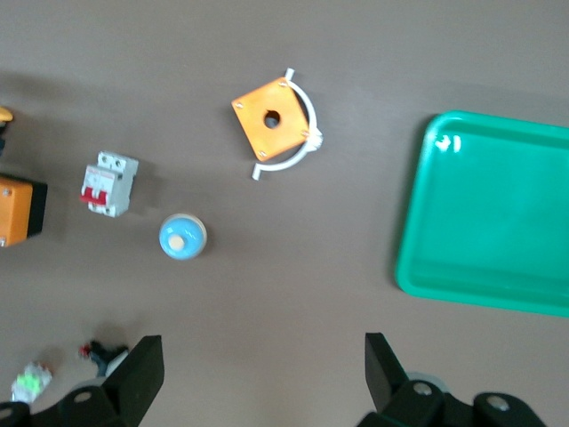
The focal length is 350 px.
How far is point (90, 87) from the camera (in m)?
0.461
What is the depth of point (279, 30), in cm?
45.0
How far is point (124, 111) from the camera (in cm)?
46.8
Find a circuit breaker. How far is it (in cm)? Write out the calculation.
Location: (108, 182)
Opposite edges: (101, 213), (115, 154)
Size in pixels = √((115 - 101)² + (213 - 154)²) = 61 px
Actual size ≈ 7.9 cm
Distance = focal length × actual size / size in pixels = 350 × 7.9 / 61 = 45.3 cm
